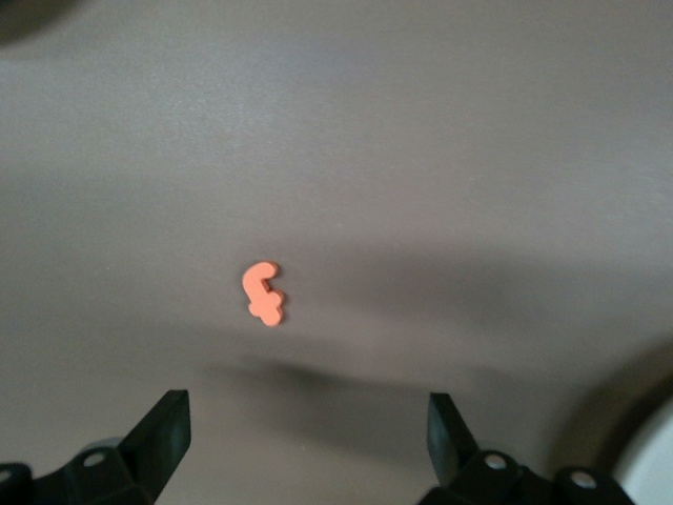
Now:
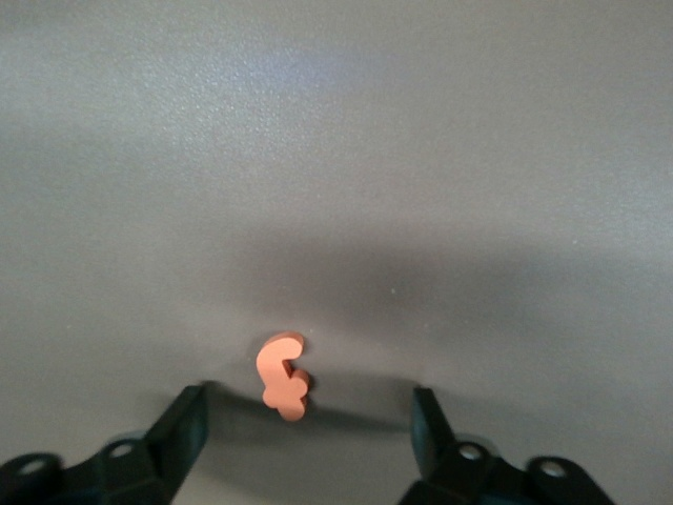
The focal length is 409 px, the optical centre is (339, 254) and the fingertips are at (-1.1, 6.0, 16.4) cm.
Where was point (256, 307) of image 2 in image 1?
[240, 244]
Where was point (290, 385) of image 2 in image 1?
[268, 298]
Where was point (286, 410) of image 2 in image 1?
[266, 318]
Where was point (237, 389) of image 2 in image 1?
[230, 306]
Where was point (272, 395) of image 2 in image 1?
[256, 306]
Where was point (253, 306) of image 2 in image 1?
[238, 244]
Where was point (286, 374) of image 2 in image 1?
[265, 290]
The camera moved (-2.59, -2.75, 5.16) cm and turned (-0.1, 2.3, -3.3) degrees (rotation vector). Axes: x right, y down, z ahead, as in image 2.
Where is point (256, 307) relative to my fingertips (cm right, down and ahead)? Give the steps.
Match in image 1: (240, 244)
Lens distortion: small
Without the rotation = (240, 244) rotated by (0.1, -2.3, 3.3) degrees = (223, 237)
Disparity in y = 237 - 307 = -70 px
Pixels from centre = 237 - 254 = -17 px
Depth = (focal length · move down - pixels from centre · move ahead) / disparity = (409 · (-2.75) - (-17) · 5.16) / (-70) = (-1124.75 - (-87.72)) / (-70) = -1037.03 / (-70) = 14.8 cm
Right of the camera = (x - centre x) · depth / focal length = (256 - 339) · 14.8 / 409 = -3.0 cm
Down from the camera = (y - centre y) · depth / focal length = (307 - 254) · 14.8 / 409 = 1.9 cm
Offset = (right, down, depth) - fingertips = (-3.0, 1.9, 14.8) - (-1.1, 6.0, 16.4) = (-1.9, -4.1, -1.6) cm
Would the fingertips close on that exact spot? no
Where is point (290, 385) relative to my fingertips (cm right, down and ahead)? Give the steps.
Match in image 1: (268, 298)
Lens distortion: small
Without the rotation = (268, 298) rotated by (0.1, -2.3, 3.3) degrees = (249, 293)
Disparity in y = 293 - 385 = -92 px
Pixels from centre = 293 - 254 = 39 px
Depth = (focal length · move down - pixels from centre · move ahead) / disparity = (409 · (-2.75) - 39 · 5.16) / (-92) = (-1124.75 - 201.24) / (-92) = -1325.99 / (-92) = 14.4 cm
Right of the camera = (x - centre x) · depth / focal length = (290 - 339) · 14.4 / 409 = -1.7 cm
Down from the camera = (y - centre y) · depth / focal length = (385 - 254) · 14.4 / 409 = 4.6 cm
Offset = (right, down, depth) - fingertips = (-1.7, 4.6, 14.4) - (-1.1, 6.0, 16.4) = (-0.6, -1.4, -2.0) cm
Would the fingertips close on that exact spot? maybe
